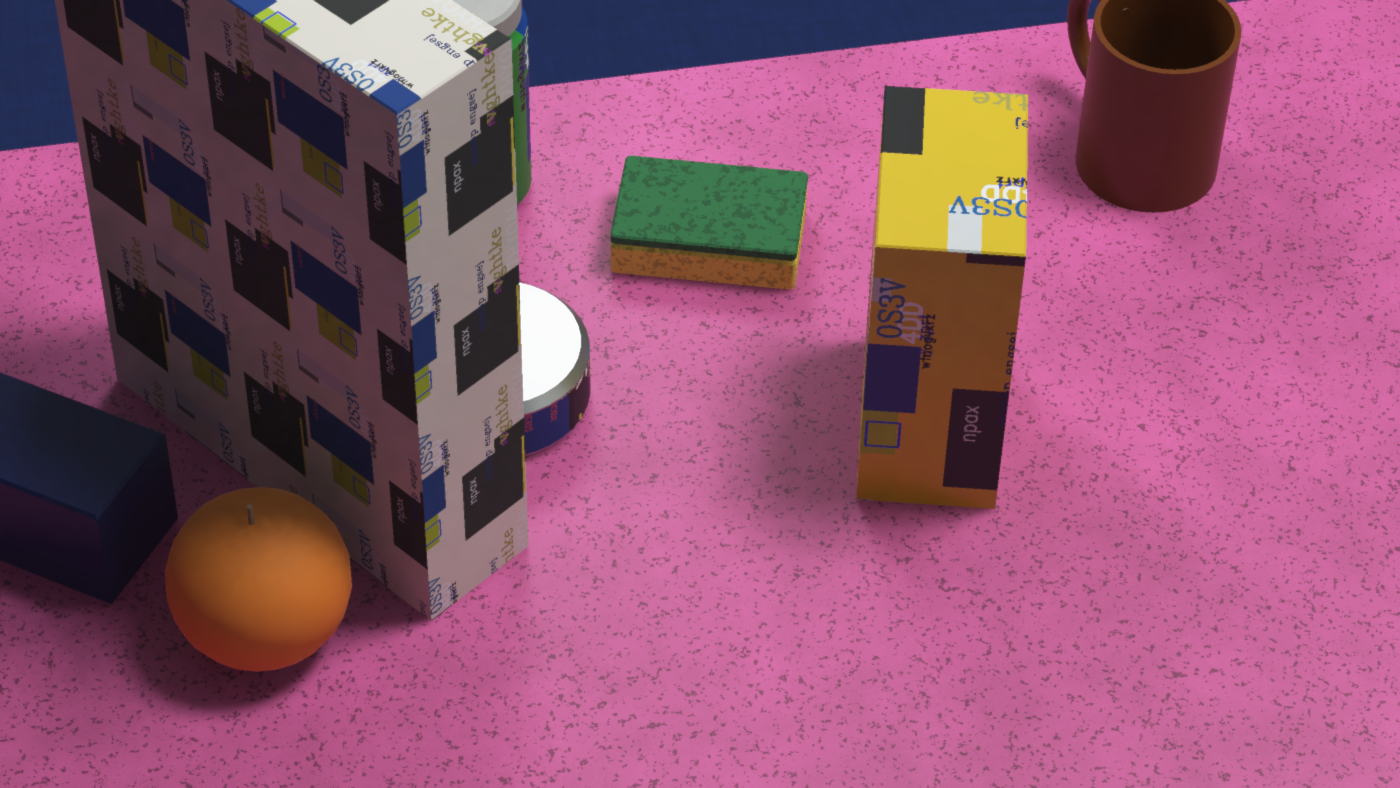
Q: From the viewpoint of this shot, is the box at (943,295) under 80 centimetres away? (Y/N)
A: N
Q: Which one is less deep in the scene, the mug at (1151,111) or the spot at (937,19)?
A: the mug at (1151,111)
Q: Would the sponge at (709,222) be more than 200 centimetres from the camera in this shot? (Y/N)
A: N
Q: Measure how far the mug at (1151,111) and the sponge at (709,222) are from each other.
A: 21 centimetres
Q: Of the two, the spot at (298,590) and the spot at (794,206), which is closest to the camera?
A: the spot at (298,590)
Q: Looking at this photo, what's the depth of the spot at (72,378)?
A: 149 centimetres
